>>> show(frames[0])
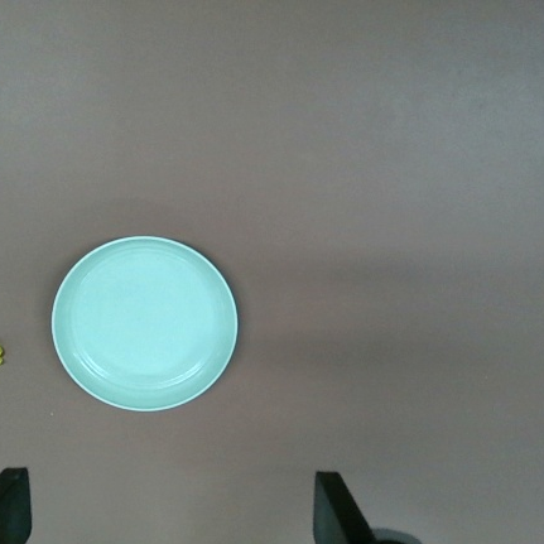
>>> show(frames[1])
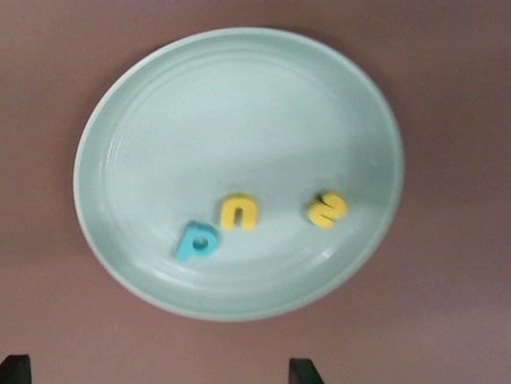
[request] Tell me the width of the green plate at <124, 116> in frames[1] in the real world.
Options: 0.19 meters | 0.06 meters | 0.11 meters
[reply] 0.19 meters
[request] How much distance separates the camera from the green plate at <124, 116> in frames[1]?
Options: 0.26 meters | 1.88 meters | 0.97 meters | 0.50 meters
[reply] 0.26 meters
